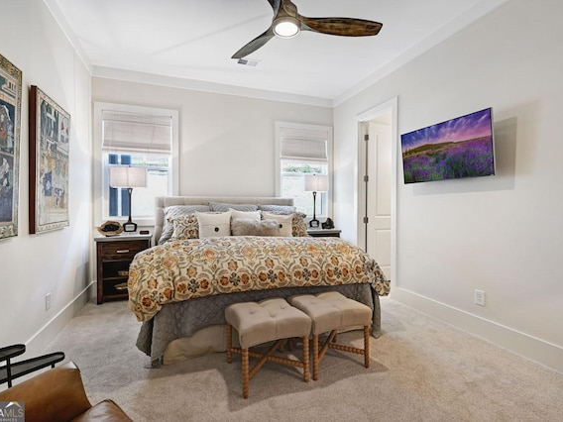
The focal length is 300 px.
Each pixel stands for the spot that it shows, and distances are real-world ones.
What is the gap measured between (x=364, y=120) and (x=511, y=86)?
6.75ft

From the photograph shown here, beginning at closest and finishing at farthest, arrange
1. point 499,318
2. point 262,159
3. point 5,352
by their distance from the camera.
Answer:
1. point 5,352
2. point 499,318
3. point 262,159

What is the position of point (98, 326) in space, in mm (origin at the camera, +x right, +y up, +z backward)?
(-1737, -1096, -2883)

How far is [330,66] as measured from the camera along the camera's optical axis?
3930 mm

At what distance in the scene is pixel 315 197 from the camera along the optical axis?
16.6 feet

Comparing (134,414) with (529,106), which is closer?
(134,414)

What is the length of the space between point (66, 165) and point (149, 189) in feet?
4.36

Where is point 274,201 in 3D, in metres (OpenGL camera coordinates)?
(-0.11, 0.14, -4.63)

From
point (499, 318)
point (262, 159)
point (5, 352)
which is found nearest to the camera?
point (5, 352)

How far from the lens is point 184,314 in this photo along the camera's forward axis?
219cm

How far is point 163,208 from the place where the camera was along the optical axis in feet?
13.4

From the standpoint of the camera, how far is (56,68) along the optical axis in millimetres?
2727

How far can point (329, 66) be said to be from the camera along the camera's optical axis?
3.93 meters

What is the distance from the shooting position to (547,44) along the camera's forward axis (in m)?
2.22

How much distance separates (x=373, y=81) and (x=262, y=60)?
5.01 ft

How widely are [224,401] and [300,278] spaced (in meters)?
0.97

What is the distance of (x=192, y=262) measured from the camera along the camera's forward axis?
2.18m

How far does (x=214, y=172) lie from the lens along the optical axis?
4490 millimetres

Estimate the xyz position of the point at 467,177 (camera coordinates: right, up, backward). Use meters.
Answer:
(1.67, 0.30, -2.75)

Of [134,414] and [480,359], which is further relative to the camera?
[480,359]

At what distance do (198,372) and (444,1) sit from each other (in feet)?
11.7

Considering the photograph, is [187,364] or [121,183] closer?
[187,364]

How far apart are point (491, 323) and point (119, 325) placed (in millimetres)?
3357
